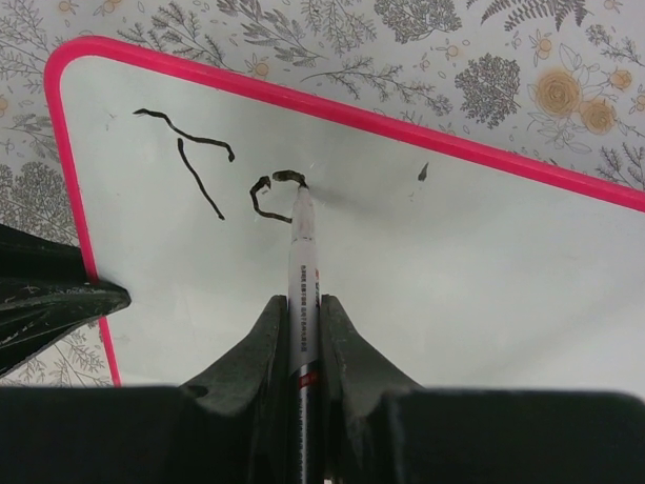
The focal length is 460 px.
- point 24,172 ↔ point 31,228 distance (mm): 48
- point 24,172 observed depth (mm): 372
- point 485,106 camera distance (mm): 395
- deeper object, point 31,228 vs point 226,183: point 31,228
- point-to-point distance point 148,359–point 226,183 (mm): 172
- camera depth of point 630,128 (mm): 402
